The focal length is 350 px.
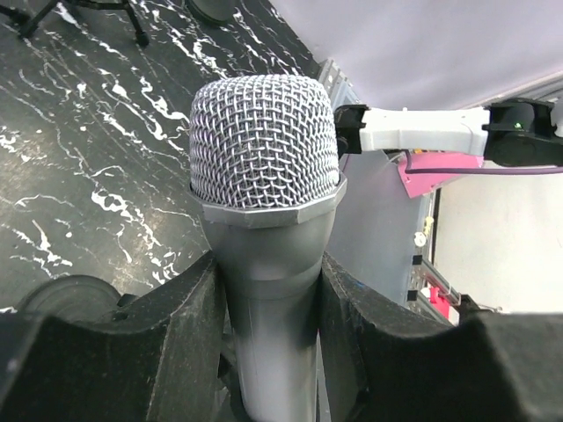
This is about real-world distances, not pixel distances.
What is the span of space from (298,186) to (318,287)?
0.04 meters

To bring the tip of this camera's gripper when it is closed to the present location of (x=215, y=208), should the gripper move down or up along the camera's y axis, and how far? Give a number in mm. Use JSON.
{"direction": "up", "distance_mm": 20}

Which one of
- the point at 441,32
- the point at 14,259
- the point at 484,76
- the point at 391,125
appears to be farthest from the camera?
the point at 484,76

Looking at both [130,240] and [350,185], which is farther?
[350,185]

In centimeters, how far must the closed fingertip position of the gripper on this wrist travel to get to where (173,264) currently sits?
36.5

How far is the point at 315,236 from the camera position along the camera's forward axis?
109 millimetres

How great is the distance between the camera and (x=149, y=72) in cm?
51.1

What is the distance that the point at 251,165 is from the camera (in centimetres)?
9.7

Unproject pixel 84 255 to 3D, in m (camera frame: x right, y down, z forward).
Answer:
(-0.228, 0.050, 0.409)

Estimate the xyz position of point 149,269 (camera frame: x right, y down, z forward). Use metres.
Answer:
(-0.167, 0.074, 0.459)

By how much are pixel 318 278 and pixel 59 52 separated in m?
0.48

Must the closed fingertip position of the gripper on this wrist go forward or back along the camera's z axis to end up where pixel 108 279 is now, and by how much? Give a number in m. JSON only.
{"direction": "forward", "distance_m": 0.273}

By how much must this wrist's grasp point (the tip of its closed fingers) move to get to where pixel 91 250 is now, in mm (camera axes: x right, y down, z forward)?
(-220, 26, 266)

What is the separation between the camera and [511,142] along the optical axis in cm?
48.8

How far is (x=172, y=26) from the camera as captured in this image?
55.4cm

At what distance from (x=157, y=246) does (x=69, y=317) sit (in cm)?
13.4

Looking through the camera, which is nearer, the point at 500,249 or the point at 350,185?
the point at 350,185

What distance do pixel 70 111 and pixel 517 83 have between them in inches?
34.86

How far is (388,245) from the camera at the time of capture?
87.6 centimetres

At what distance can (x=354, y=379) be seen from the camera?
6.6cm

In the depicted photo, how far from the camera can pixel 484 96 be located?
2.668 feet

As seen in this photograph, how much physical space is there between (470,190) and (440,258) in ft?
1.86

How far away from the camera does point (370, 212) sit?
0.84 metres

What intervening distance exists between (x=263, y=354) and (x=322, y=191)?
0.07 m

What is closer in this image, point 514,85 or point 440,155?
point 514,85

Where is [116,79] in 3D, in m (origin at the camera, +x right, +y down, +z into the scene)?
(-0.220, -0.187, 0.475)

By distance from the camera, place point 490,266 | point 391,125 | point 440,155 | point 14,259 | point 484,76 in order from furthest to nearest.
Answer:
point 490,266 → point 440,155 → point 484,76 → point 391,125 → point 14,259
